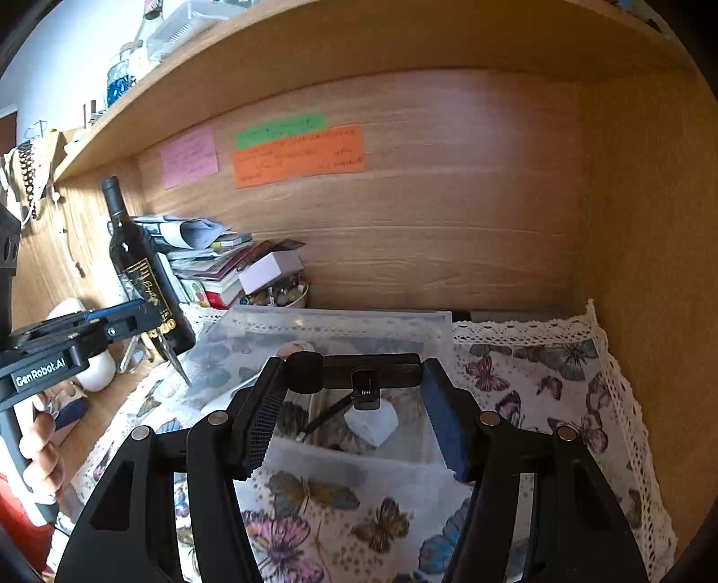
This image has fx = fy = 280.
pixel x=220, y=259 observed depth (meters) = 0.346
pixel x=298, y=212 to pixel x=472, y=82 dist (meters) = 0.302
depth of pixel x=303, y=94 (meters) = 0.290
pixel x=190, y=350 z-depth (meters) = 0.351
